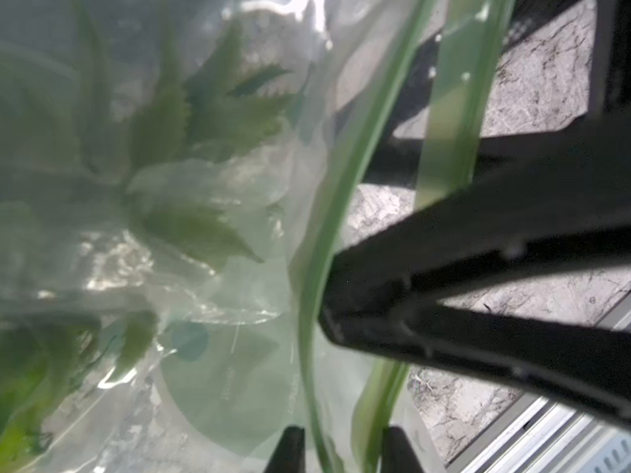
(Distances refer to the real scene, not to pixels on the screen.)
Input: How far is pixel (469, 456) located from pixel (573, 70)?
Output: 10 inches
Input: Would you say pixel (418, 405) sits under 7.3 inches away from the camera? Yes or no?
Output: no
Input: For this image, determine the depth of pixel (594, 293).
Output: 11 inches
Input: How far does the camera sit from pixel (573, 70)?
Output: 9 inches
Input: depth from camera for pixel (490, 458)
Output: 12 inches
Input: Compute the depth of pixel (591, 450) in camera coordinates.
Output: 13 inches
